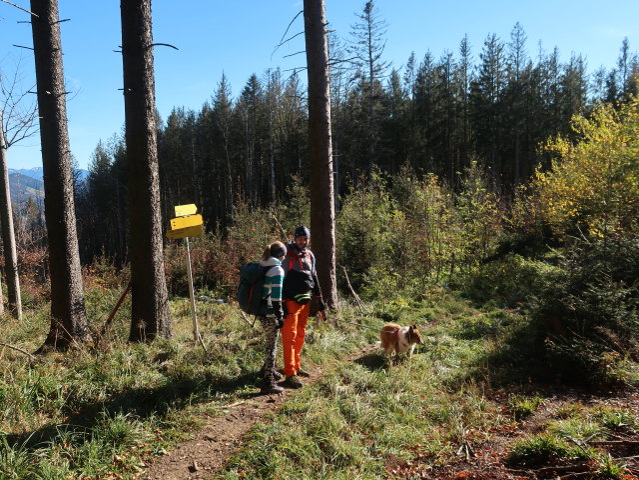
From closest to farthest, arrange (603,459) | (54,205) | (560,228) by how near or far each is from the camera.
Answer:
(603,459)
(54,205)
(560,228)

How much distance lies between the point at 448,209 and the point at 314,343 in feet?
30.4

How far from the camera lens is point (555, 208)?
14.9 meters

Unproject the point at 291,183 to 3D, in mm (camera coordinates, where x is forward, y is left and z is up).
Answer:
(37969, 2830, 5609)

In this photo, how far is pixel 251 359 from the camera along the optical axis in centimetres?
577

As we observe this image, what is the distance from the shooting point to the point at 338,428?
3.96 m

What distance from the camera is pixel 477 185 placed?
14.7 meters

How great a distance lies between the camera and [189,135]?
46344 mm

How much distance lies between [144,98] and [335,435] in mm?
5632

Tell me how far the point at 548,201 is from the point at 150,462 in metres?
16.9

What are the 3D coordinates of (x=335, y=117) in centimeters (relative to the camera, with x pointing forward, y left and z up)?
(3456, -149, 1107)

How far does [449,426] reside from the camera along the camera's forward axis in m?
4.29

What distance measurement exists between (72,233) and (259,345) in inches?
146

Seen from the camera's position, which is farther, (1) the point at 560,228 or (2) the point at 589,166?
(1) the point at 560,228

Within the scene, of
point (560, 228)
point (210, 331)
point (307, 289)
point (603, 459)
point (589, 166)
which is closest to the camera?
point (603, 459)

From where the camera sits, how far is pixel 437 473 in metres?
3.44

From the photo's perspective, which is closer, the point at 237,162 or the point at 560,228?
the point at 560,228

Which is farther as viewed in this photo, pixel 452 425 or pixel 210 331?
pixel 210 331

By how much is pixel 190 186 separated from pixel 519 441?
4686 centimetres

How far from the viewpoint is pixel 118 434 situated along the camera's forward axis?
3736mm

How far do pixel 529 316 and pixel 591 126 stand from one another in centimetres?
1090

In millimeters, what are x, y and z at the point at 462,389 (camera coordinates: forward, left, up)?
(5195, -1949, -2031)

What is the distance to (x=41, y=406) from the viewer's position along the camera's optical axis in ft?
13.6
